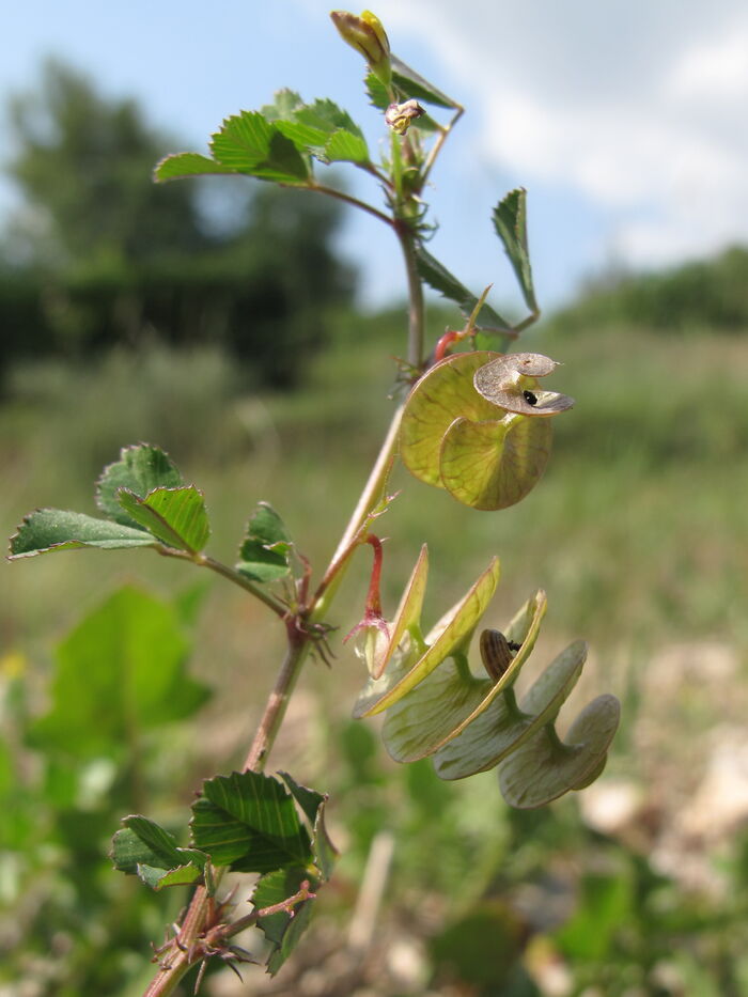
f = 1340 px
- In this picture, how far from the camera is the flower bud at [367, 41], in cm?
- Around 12 centimeters.
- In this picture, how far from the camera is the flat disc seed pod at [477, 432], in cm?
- Around 11 centimeters.
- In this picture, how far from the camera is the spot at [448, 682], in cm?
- Around 11 centimeters.
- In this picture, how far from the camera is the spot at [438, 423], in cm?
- Around 11 centimeters.
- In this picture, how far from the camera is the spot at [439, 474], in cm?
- Around 11 centimeters.
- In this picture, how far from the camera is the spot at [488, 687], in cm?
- Around 11 centimeters.
